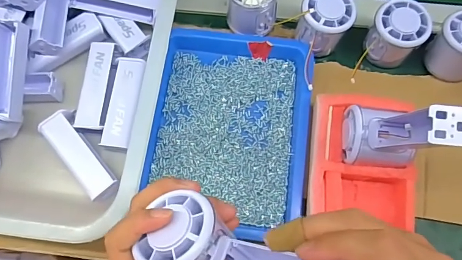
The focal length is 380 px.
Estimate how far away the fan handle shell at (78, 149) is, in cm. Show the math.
Edges: (51, 114), (106, 197)
Actual size ~ 10.6 cm
Size in pixels = sqrt((106 - 51)**2 + (197 - 114)**2) = 100 px
Depth = focal length * actual size / size in pixels = 380 * 10.6 / 100 = 40.3 cm
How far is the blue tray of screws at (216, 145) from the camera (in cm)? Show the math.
Edges: (243, 34), (243, 239)
Actual size ~ 22.1 cm
Size in pixels = 239 - 34 = 205 px
Depth = focal length * actual size / size in pixels = 380 * 22.1 / 205 = 41.0 cm
